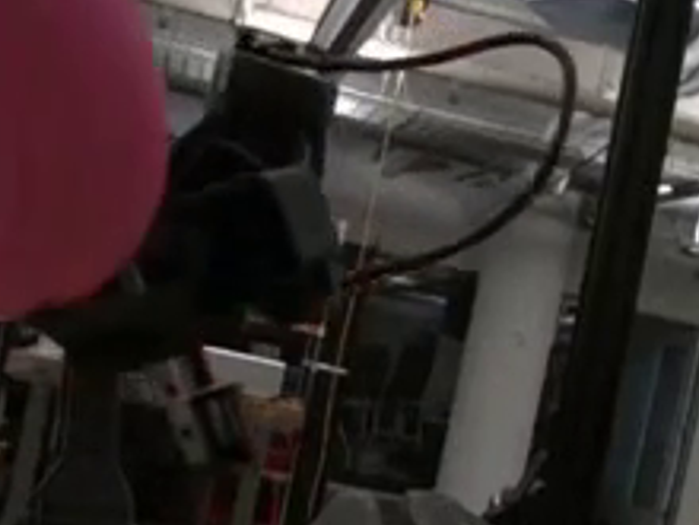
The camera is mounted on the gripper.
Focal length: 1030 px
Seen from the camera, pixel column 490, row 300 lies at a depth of 180.6 in.
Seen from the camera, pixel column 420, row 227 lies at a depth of 185.8 in.
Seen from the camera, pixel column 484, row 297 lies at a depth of 180.4 in.
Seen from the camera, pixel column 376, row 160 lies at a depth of 187.3 in.
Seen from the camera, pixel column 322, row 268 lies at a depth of 17.5 in.
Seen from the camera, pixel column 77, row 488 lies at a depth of 26.4 in.
